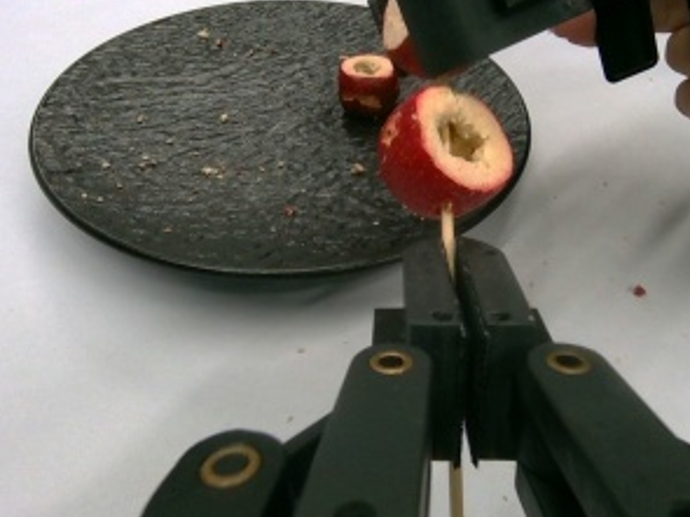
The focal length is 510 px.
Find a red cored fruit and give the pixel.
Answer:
[445, 148]

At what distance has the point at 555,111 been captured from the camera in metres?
0.27

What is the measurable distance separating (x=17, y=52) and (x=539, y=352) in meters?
0.33

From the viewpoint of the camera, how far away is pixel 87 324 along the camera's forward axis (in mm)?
178

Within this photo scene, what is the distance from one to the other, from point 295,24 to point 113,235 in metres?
0.17

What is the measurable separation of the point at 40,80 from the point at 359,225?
202mm

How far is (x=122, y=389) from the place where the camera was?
16.2cm

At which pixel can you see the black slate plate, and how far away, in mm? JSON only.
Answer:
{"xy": [192, 148], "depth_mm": 222}

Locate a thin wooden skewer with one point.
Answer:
[445, 225]

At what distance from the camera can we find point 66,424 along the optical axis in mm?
155

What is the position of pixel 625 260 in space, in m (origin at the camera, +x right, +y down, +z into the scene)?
(0.114, 0.001, 0.195)

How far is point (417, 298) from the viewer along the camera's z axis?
86 millimetres

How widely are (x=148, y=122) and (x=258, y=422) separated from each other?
0.14 m

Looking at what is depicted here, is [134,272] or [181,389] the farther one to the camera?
[134,272]

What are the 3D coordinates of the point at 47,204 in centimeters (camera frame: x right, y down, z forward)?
(-11.9, -2.2, 21.7)

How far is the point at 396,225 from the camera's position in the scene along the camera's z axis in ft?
0.61

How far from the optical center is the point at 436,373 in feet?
0.26

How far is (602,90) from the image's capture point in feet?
0.93

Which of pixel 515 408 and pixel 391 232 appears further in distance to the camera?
pixel 391 232

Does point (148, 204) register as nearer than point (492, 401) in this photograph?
No
